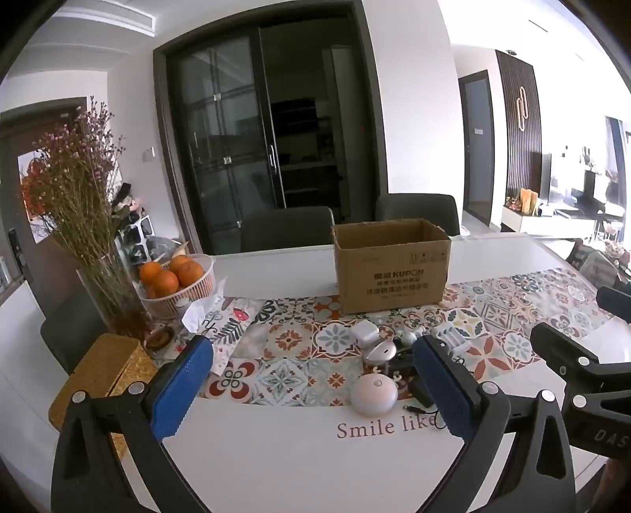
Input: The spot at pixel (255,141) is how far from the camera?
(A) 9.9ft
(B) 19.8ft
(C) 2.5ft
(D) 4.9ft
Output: (D) 4.9ft
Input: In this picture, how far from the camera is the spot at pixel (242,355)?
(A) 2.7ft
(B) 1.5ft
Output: (B) 1.5ft
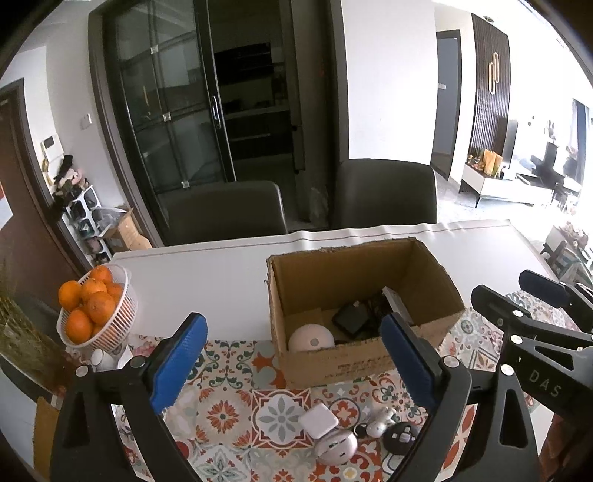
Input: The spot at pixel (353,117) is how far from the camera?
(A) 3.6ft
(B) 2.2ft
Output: (A) 3.6ft
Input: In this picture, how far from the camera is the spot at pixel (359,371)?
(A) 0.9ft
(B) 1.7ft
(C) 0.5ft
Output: (A) 0.9ft
